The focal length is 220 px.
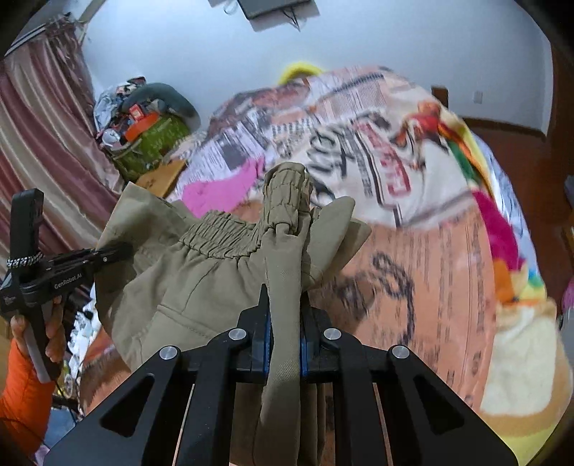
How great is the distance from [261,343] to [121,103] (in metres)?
2.03

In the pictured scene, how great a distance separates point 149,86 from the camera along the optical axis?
1.14 metres

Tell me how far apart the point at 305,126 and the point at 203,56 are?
125.4cm

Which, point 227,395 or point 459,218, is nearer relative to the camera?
point 227,395

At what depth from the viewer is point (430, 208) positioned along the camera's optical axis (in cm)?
26.0

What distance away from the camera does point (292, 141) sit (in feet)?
1.40

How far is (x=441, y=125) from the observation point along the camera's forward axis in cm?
29.3

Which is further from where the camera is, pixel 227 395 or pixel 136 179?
pixel 136 179

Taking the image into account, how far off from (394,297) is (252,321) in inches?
7.39

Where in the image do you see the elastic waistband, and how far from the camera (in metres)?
(287, 186), 0.156 metres

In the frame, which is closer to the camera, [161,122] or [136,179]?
[161,122]

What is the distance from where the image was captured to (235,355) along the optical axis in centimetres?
7.0

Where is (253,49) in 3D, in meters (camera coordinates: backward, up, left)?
(-1.030, 1.218, 0.172)

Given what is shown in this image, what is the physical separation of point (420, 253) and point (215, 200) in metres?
0.43

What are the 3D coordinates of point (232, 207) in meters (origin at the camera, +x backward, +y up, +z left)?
(-0.417, 0.061, 0.091)

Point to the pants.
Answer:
(201,283)

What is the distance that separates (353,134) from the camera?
1.253 feet

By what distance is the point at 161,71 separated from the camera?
116.6 cm

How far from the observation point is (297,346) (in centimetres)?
7.6
